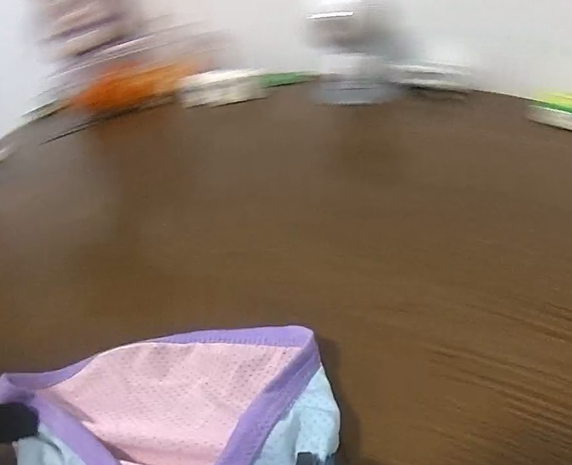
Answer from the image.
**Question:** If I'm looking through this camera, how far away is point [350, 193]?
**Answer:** 13.3 in

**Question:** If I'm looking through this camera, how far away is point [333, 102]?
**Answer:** 19.8 in

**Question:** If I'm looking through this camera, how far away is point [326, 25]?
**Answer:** 18.2 in

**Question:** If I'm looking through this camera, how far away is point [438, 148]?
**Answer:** 14.9 in

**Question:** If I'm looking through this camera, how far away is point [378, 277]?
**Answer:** 10.2 in

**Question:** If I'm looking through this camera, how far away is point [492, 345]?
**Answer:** 8.1 in

